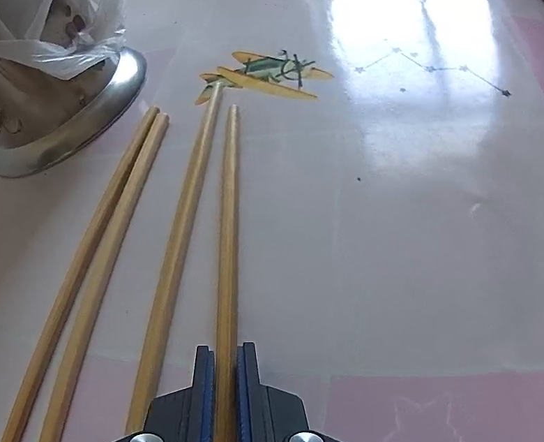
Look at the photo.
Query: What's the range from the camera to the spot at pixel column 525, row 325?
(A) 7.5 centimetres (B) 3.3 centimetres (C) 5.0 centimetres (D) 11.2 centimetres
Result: (D) 11.2 centimetres
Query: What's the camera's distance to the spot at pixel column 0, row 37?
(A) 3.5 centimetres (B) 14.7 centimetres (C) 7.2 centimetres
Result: (B) 14.7 centimetres
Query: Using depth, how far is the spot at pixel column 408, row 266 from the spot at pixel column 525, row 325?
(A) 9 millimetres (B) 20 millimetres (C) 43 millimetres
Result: (C) 43 millimetres
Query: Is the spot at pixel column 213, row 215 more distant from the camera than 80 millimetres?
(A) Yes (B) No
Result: (A) Yes
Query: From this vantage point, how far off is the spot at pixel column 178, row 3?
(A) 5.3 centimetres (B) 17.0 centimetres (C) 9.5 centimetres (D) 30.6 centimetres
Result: (D) 30.6 centimetres
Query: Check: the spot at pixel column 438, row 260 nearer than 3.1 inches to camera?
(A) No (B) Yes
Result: (A) No
